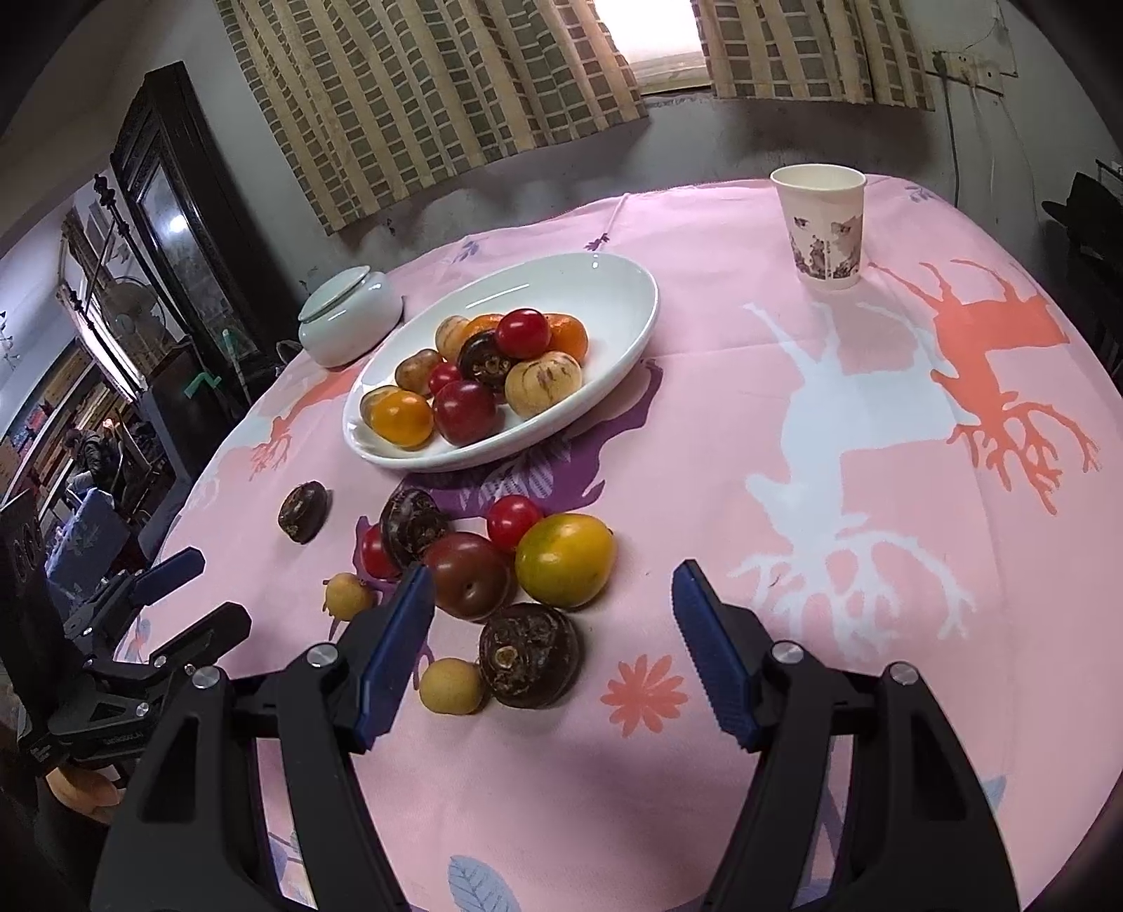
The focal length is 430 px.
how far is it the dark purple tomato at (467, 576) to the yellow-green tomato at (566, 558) About 1.7 inches.
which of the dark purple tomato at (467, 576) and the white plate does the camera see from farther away It would be the white plate.
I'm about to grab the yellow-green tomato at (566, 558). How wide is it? My estimate is 1.5 inches.
